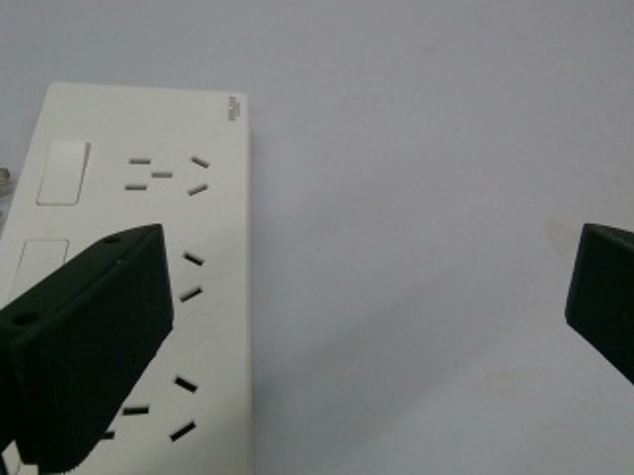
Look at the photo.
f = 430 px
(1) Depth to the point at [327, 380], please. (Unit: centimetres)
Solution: That's 16.6cm.
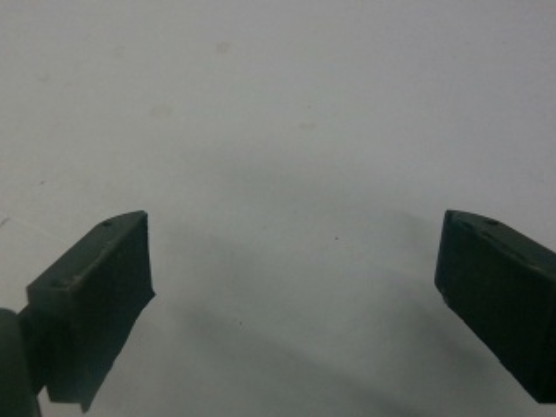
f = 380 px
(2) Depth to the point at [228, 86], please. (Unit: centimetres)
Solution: That's 15.7cm.
